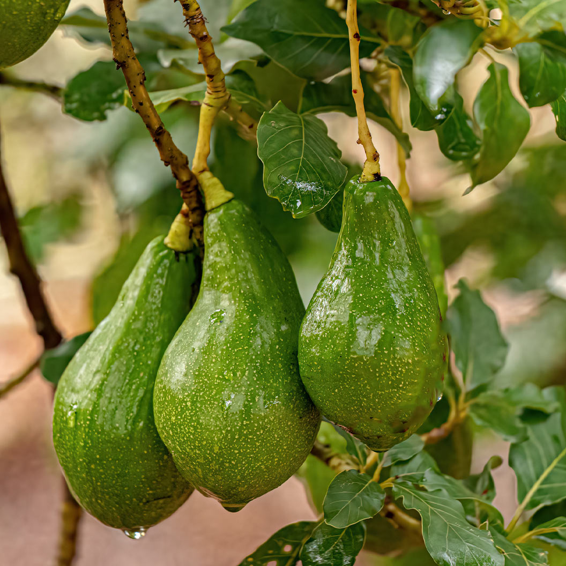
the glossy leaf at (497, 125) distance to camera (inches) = 18.7
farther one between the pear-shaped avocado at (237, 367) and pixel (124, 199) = pixel (124, 199)
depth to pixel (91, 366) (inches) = 17.1
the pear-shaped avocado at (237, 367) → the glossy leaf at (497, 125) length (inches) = 7.7
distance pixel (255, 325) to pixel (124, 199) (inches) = 13.2
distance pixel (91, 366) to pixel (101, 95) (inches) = 8.2
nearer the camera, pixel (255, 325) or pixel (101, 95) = pixel (255, 325)
